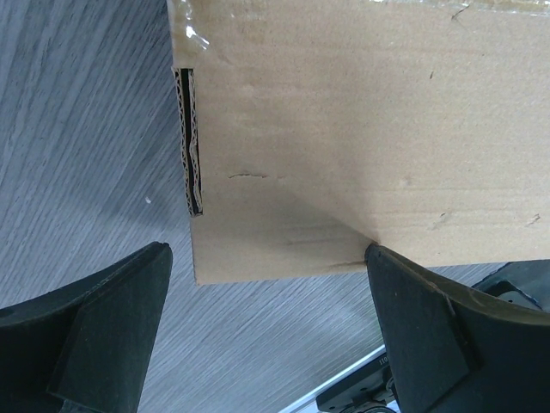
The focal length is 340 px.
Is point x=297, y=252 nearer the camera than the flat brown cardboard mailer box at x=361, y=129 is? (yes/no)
No.
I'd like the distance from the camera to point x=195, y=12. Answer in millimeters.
79 millimeters from the camera.
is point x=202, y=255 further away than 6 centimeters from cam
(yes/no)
Yes.
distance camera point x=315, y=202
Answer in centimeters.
Its depth is about 12.5 centimeters.
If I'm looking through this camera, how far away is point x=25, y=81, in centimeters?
The depth is 11.1 centimeters.
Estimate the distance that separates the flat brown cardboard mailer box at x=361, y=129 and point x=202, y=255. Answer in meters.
~0.073 meters
